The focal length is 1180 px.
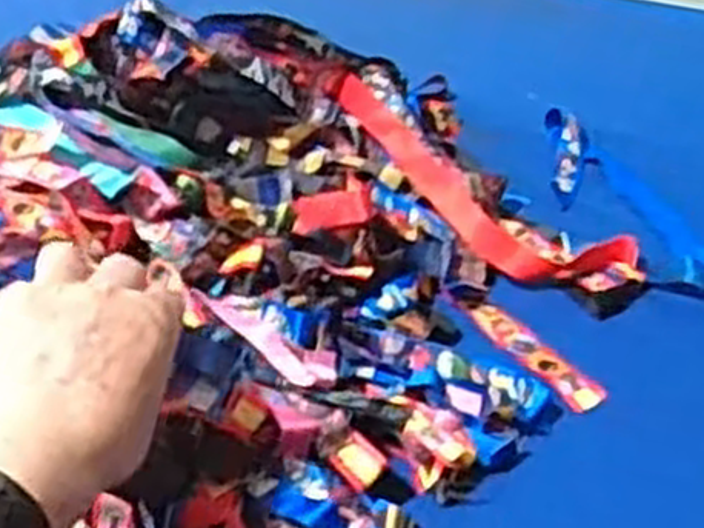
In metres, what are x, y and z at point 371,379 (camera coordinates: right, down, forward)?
(0.011, 0.064, 0.660)

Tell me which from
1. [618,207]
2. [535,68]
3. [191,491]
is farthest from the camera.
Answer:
[535,68]

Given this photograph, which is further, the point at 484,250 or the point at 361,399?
the point at 484,250

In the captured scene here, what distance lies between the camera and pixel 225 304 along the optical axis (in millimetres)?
674

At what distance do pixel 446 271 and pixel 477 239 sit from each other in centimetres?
3.7

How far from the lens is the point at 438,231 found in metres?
0.757

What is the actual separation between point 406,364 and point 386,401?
1.70 inches

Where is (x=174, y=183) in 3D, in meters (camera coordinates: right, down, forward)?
(-0.103, -0.046, 0.696)

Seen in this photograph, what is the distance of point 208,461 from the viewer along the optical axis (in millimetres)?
592

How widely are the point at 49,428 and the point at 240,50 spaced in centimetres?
40.0

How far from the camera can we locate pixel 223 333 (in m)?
0.633

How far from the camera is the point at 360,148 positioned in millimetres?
822

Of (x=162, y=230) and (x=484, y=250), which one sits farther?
(x=484, y=250)

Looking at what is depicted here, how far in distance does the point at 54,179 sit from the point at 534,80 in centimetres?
48.8

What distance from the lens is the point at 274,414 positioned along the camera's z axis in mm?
597

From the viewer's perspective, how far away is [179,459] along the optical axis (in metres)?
0.594

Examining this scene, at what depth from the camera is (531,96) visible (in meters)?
1.018

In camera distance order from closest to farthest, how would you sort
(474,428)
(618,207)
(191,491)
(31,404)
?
1. (31,404)
2. (191,491)
3. (474,428)
4. (618,207)

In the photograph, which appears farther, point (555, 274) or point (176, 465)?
point (555, 274)

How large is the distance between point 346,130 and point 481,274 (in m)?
0.154

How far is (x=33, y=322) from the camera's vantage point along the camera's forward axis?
52.0 centimetres

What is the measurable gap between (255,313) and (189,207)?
0.258 feet

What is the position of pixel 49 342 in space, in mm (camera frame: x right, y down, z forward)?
(-127, 33, 506)
